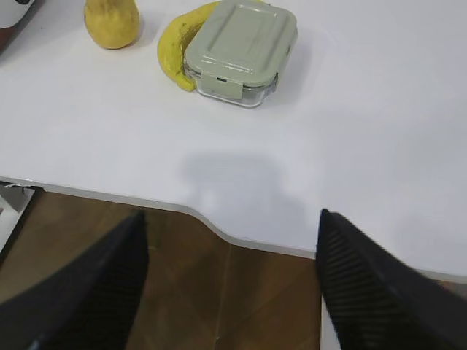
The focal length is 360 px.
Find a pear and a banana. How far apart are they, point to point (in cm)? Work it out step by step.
Pear: at (111, 20), depth ≈ 42.3 cm
Banana: at (182, 29), depth ≈ 43.6 cm
Gap across the image ≈ 8.2 cm
Depth gap = 43.6 - 42.3 = 1.3 cm
Total distance = √(gap across the image² + depth gap²) = √(8.2² + 1.3²) = 8.3 cm
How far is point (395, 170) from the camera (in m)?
0.375
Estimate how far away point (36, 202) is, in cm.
123.1
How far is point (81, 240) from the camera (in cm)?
116.1
